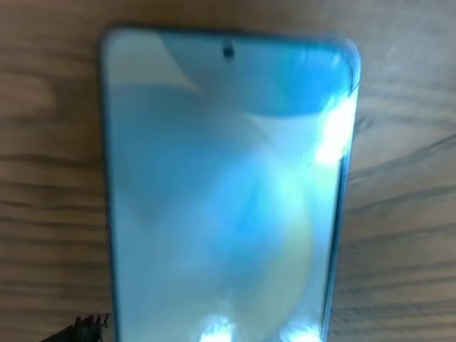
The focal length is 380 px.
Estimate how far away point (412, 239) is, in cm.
13.6
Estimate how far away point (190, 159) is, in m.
0.117
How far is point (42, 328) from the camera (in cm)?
14.4
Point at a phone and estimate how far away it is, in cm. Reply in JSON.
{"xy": [229, 104], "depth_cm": 11.2}
